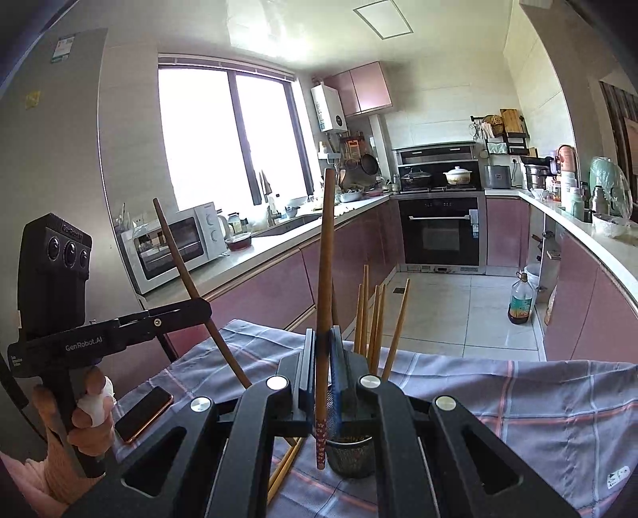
**Question:** Say whether point <280, 399> is located less than 0.054m from the camera that shot this.
**Answer:** No.

**Question:** By how much does the camera's distance to point <288, 108> exceed its distance to point <218, 138>? Use a full sentence.
**Answer:** The camera's distance to point <288, 108> is greater than its distance to point <218, 138> by 0.56m.

**Question:** Find the distance between point <349, 103> and point <218, 138>. Use a full sentence.
**Answer:** distance from point <349, 103> to point <218, 138> is roughly 1.54m

**Question:** quick check: point <398, 125> or point <372, 275> closer to cam? Use a full sentence.
**Answer:** Of point <398, 125> and point <372, 275>, the one in front from the camera's view is point <372, 275>.

**Question:** Which is closest to the camera between point <349, 103> and point <152, 154>? Use a full sentence.
**Answer:** Between point <349, 103> and point <152, 154>, the one that comes first in depth is point <152, 154>.

**Question:** What's the spatial distance between point <280, 399> and point <398, 125>? Use a full sentence.
**Answer:** Measured in 3D, the distance from point <280, 399> to point <398, 125> is 2.87m.

